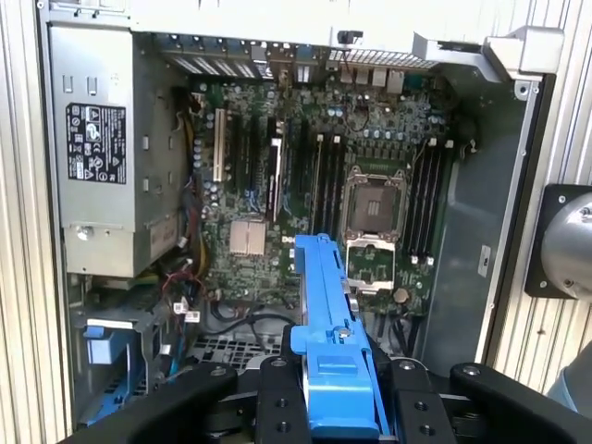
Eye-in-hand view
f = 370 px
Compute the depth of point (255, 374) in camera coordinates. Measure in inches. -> 4.6 inches
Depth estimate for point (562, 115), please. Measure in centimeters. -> 46.9 centimeters
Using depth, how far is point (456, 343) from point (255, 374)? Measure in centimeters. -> 36.8 centimeters
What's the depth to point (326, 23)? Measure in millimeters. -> 287 millimeters
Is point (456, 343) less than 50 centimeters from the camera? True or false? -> true
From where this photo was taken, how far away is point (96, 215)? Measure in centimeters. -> 32.7 centimeters
